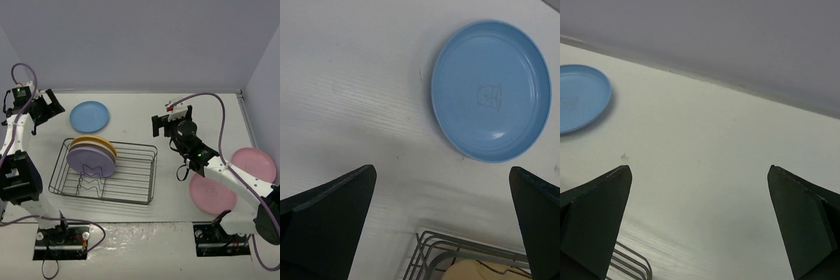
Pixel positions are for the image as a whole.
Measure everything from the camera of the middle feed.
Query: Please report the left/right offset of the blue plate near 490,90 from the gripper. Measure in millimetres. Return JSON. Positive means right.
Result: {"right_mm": 65}
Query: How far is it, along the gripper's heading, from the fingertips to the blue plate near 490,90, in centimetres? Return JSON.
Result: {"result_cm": 19.9}
